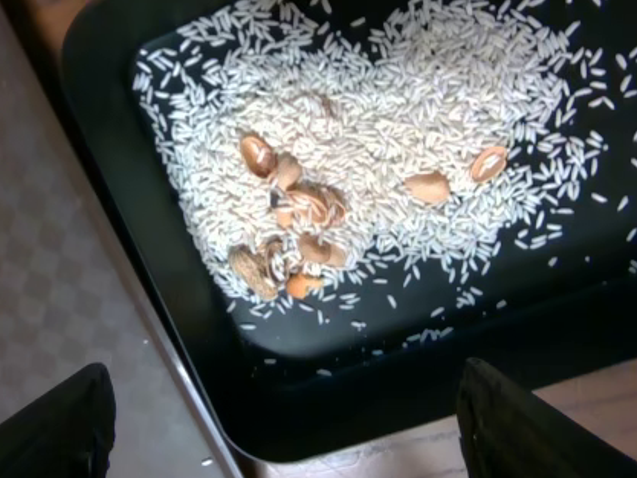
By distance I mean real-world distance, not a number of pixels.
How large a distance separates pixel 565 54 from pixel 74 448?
21.3cm

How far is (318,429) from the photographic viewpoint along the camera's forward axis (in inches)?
8.22

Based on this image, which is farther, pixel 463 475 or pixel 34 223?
pixel 463 475

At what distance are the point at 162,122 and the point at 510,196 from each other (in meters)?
0.15

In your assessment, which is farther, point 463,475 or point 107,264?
point 463,475

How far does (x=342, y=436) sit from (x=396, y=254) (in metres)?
0.08

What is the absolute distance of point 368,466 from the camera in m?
0.25

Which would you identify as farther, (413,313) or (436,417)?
(413,313)

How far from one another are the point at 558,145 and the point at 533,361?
8.8cm

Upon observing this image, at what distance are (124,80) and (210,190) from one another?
0.06m

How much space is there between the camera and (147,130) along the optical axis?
0.670 feet

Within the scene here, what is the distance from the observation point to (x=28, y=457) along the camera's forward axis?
0.06 metres

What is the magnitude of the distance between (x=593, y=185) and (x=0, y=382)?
11.24 inches

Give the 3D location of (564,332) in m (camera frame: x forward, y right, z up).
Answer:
(0.218, 0.103, -0.039)

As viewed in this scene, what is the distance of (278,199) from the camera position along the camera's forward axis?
208mm

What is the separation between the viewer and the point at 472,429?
9.2 cm

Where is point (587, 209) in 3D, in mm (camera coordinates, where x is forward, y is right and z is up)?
(218, 113, 12)

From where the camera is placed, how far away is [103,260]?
0.713 ft

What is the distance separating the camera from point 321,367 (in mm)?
233

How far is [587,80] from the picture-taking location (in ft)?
0.67

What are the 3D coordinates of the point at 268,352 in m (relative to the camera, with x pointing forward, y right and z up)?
(0.231, -0.024, -0.052)
